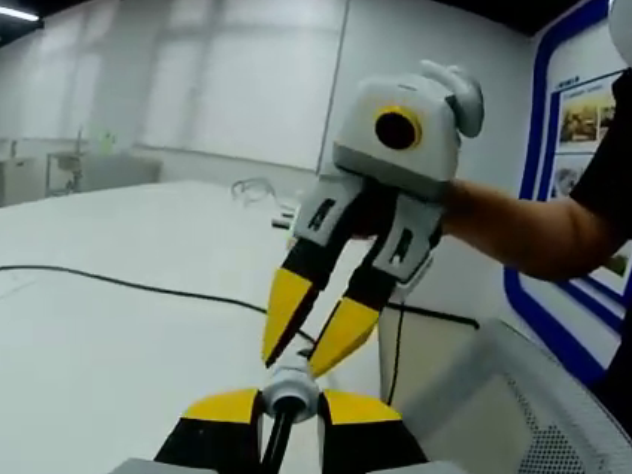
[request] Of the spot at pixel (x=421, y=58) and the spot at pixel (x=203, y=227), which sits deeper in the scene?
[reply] The spot at pixel (x=421, y=58), it's more distant.
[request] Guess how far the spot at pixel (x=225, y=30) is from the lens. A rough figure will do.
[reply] The camera is 8 feet from the spot at pixel (x=225, y=30).
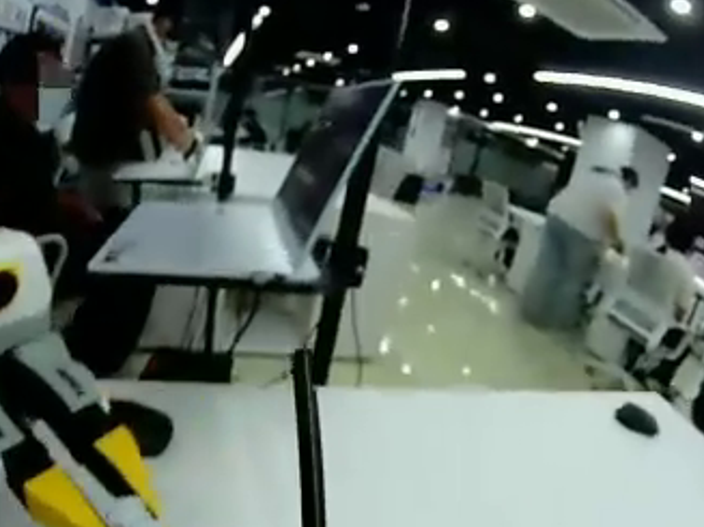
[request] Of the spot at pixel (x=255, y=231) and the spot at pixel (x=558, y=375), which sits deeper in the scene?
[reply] The spot at pixel (x=558, y=375), it's more distant.
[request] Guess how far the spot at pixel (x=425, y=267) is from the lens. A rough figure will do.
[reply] The camera is 15 feet from the spot at pixel (x=425, y=267).
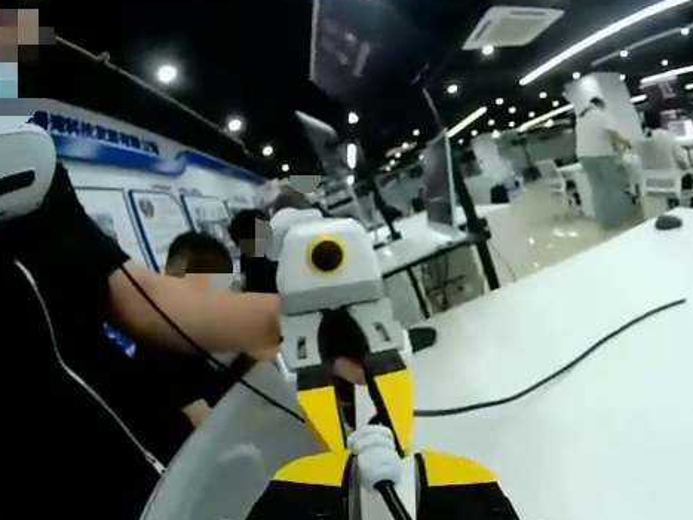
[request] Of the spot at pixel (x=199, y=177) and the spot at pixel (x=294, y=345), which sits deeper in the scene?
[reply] The spot at pixel (x=199, y=177), it's more distant.
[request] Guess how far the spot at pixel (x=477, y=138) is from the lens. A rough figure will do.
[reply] The camera is 17 feet from the spot at pixel (x=477, y=138).
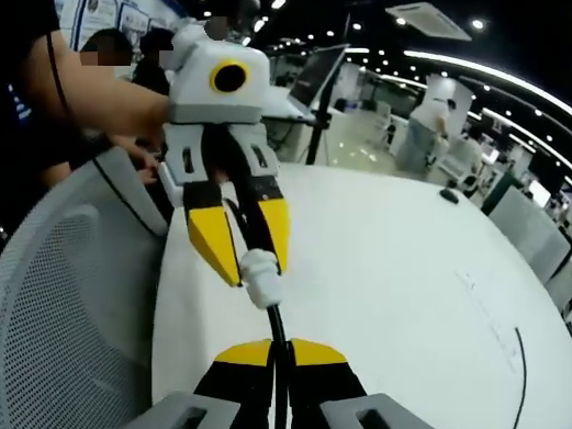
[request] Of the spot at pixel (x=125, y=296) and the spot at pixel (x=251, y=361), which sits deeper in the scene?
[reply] The spot at pixel (x=125, y=296), it's more distant.
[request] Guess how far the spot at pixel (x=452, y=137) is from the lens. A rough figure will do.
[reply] The camera is 8 feet from the spot at pixel (x=452, y=137).
